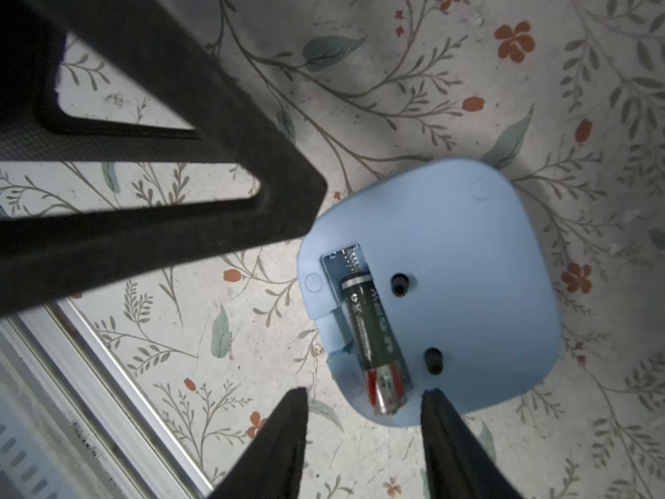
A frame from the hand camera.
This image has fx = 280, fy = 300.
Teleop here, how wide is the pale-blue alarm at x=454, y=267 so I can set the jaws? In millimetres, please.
86
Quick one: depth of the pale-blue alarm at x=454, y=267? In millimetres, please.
99
